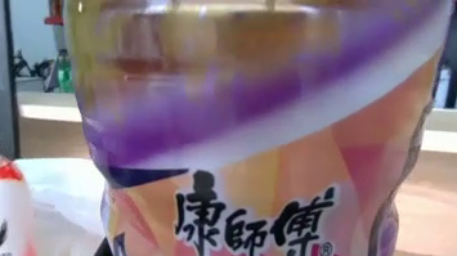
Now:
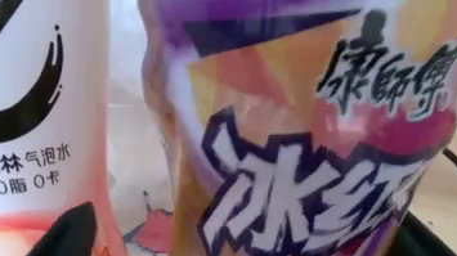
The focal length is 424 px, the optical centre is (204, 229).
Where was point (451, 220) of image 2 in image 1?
out of view
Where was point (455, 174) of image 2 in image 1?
out of view
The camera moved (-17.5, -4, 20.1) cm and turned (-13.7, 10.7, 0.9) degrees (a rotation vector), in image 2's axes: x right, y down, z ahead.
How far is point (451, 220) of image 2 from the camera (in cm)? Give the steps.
In image 1: out of view, so can't triangulate
Estimated depth ~ 27.1 cm
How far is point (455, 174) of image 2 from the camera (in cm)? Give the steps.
In image 1: out of view, so can't triangulate
Estimated depth ~ 31.8 cm
